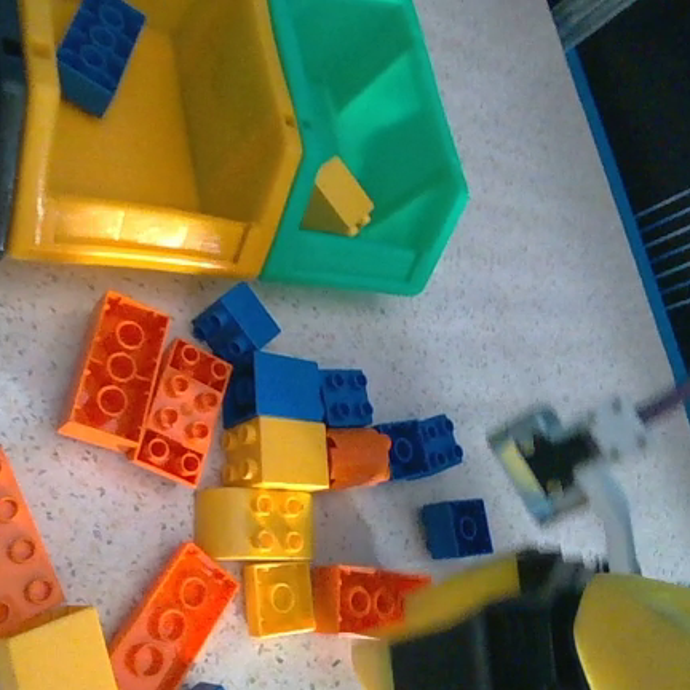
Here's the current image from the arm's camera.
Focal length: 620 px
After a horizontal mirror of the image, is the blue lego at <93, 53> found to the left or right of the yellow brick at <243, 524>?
Right
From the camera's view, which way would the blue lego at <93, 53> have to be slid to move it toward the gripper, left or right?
Right
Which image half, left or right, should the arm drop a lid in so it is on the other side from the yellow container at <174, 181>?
Right
